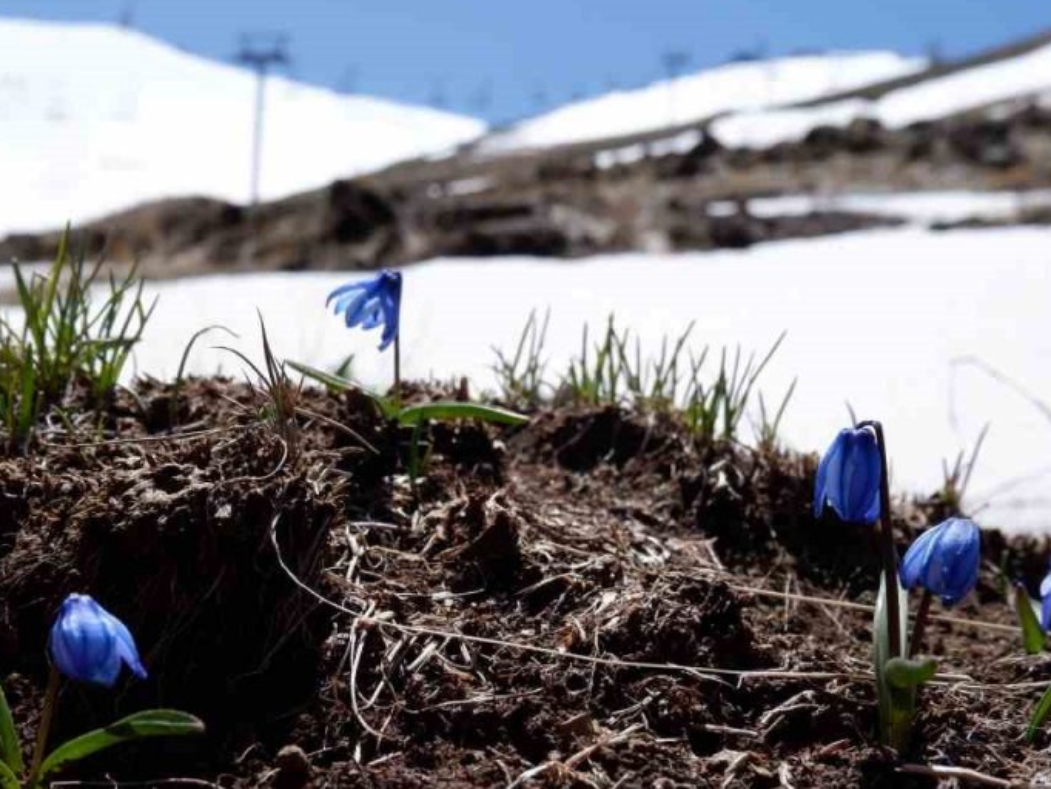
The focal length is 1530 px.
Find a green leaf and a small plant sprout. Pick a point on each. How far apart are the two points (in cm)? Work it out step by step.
Green leaf: at (896, 669), depth ≈ 40.2 cm
Small plant sprout: at (889, 637), depth ≈ 42.7 cm
Offset across the image ≈ 0.7 cm
Depth offset = 42.7 − 40.2 = 2.5 cm
Distance = √(offset across the image² + depth offset²) = √(0.7² + 2.5²) = 2.6 cm
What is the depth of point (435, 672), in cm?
45.7
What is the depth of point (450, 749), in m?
0.431
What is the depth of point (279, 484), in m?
0.470
